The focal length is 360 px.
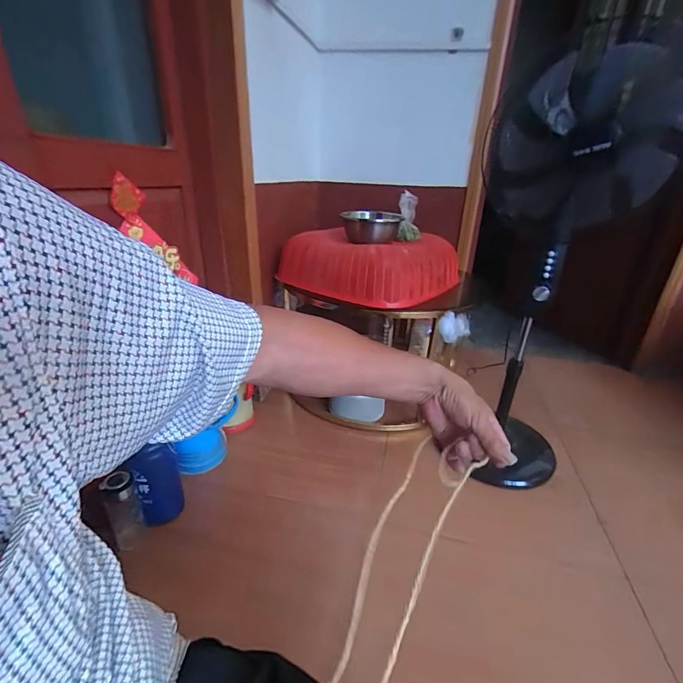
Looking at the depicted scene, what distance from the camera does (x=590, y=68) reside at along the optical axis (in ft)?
2.452

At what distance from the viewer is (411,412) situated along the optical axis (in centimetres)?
131.4

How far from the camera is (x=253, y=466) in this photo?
109.1cm

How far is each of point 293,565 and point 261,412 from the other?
618 millimetres

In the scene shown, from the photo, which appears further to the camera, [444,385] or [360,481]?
[360,481]

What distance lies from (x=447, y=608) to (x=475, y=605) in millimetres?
61

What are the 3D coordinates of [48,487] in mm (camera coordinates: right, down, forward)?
(-141, 70, 173)

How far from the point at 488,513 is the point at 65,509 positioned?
101.2cm

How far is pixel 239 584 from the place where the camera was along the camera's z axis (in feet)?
2.530

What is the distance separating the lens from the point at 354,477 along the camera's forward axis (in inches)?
42.11

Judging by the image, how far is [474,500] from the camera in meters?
0.985

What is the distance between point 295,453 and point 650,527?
99.3 centimetres

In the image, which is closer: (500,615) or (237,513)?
(500,615)

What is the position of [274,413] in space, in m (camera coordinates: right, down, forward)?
(-0.250, 0.268, 1.336)

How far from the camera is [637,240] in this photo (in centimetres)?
165.1

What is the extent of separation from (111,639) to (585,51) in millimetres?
1131

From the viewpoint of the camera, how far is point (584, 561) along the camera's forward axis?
2.797 feet

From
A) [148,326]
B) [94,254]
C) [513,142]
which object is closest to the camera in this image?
[94,254]

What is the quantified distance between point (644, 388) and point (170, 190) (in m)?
1.888

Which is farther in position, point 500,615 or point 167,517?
point 167,517

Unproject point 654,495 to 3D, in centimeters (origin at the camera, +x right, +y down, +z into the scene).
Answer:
(91.0, 44.7, 103.8)

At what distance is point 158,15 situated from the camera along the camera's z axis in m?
0.932

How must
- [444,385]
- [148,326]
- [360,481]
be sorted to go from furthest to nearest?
[360,481]
[444,385]
[148,326]
